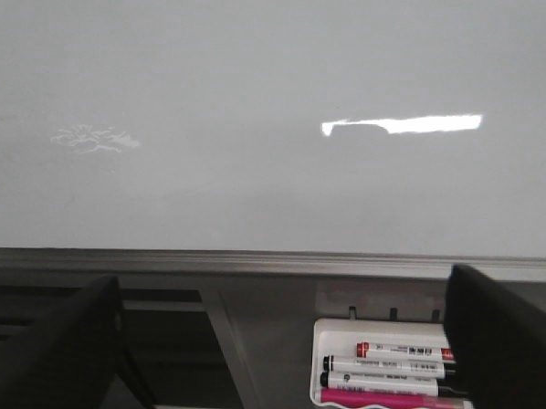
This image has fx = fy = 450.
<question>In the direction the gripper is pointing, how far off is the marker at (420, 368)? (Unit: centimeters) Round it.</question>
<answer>23 centimeters forward.</answer>
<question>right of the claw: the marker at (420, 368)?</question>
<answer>yep</answer>
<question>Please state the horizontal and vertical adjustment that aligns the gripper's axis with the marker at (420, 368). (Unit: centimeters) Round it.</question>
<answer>13 centimeters right, 24 centimeters down.</answer>
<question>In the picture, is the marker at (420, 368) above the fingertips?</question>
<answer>Nope.</answer>
